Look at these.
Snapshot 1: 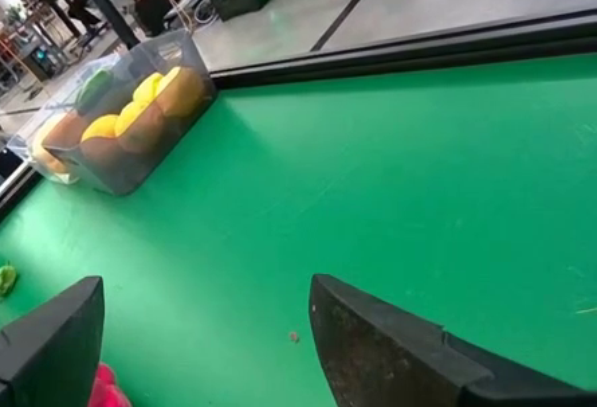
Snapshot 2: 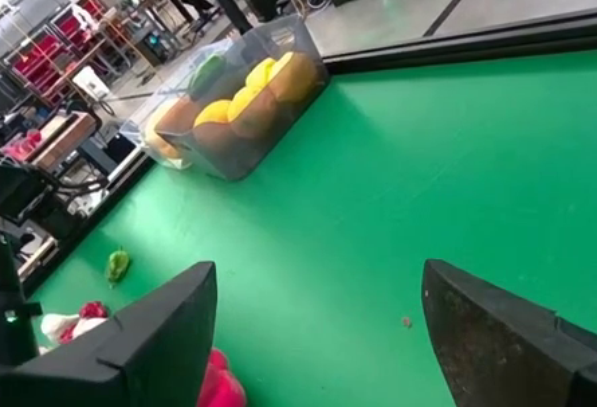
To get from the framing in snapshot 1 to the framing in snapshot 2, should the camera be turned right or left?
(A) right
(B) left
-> B
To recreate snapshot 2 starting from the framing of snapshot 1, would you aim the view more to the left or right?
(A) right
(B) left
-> B
